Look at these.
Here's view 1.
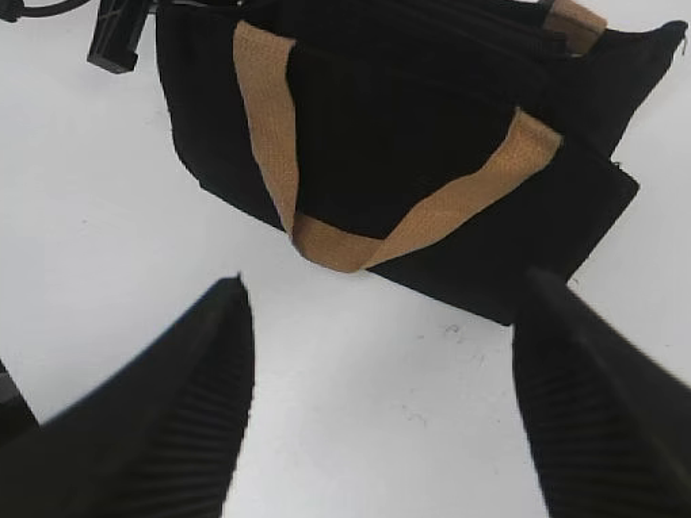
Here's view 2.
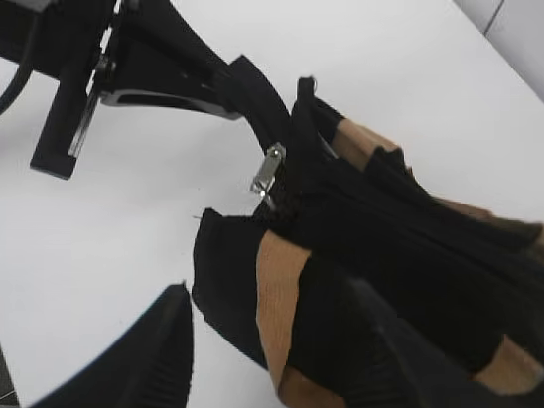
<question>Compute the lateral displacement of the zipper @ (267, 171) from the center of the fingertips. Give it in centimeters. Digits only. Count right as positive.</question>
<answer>0.3</answer>
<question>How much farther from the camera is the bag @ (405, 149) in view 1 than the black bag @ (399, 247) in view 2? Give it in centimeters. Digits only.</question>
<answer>7.0</answer>
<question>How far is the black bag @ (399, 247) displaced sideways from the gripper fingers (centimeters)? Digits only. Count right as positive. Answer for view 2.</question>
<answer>7.0</answer>
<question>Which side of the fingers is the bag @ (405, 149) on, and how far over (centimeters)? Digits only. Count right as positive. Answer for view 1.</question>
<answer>1.2</answer>
